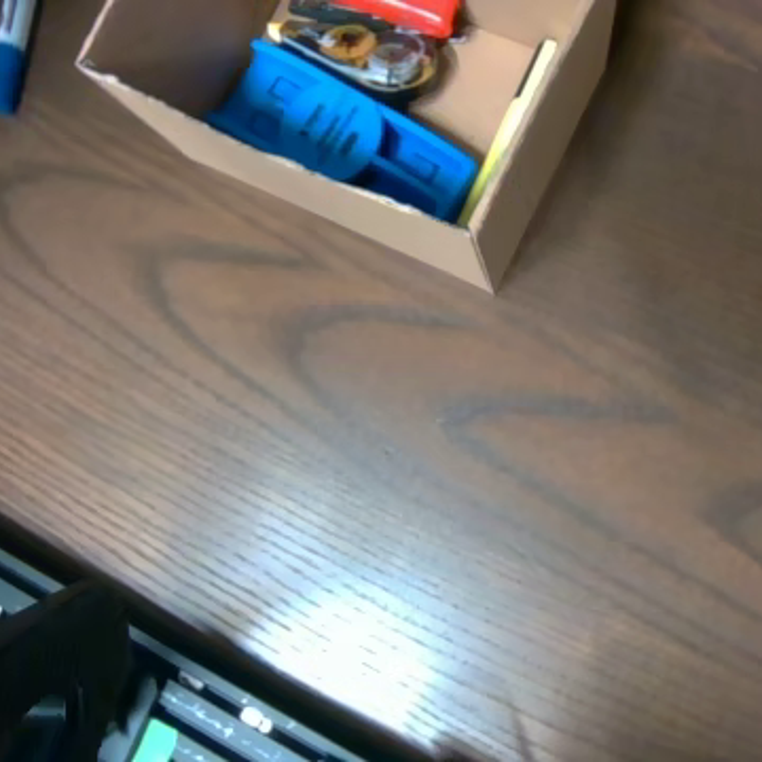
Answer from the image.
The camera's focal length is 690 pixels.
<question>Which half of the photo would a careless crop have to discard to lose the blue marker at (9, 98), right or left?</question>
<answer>left</answer>
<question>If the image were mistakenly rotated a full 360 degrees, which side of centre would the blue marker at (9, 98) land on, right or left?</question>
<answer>left</answer>
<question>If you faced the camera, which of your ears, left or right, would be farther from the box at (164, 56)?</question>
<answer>left</answer>
